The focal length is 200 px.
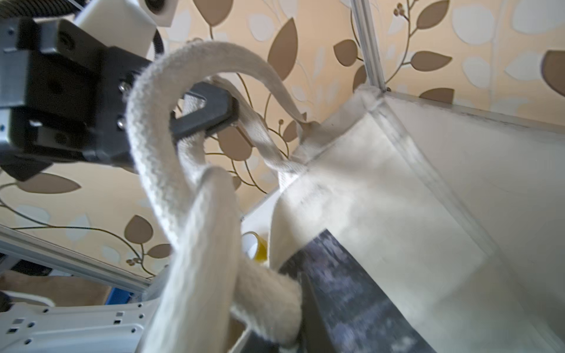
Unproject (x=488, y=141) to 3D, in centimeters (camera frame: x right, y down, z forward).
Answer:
(41.6, -6.0, 41.4)

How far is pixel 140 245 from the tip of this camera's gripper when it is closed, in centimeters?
70.9

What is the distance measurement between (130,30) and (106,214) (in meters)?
0.573

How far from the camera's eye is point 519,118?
0.421m

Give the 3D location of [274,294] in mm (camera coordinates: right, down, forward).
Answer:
(-5, 38, 65)

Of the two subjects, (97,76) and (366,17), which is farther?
(366,17)

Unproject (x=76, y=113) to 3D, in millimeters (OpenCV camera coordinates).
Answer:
(-122, -31, 113)

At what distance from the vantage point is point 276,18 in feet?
1.614

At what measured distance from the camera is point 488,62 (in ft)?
1.354

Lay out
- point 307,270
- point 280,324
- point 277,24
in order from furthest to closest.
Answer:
1. point 277,24
2. point 307,270
3. point 280,324

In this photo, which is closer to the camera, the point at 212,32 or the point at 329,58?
the point at 212,32

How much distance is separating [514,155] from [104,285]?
1.138m

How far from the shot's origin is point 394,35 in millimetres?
548

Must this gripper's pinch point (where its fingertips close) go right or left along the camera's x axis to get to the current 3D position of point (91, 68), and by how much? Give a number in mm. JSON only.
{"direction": "left", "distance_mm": 113}

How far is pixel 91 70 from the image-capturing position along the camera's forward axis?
11.4cm

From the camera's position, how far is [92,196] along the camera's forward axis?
1.633 ft

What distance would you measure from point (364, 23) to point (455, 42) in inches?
9.55

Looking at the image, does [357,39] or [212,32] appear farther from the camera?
[357,39]

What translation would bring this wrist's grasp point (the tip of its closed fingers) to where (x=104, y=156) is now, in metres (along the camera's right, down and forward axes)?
(-0.108, -0.059, 0.022)

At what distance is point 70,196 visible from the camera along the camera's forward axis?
47.8cm

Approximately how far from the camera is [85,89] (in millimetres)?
116

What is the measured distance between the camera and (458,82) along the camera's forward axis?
0.487 meters

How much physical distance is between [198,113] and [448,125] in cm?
57.4

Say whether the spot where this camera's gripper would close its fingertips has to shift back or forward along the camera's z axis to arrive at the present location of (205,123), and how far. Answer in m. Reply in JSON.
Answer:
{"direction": "forward", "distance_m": 0.032}

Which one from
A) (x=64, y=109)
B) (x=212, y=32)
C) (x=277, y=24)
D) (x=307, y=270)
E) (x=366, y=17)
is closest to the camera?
(x=64, y=109)

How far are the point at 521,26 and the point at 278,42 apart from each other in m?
0.472

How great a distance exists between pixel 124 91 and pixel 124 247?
66.5 centimetres
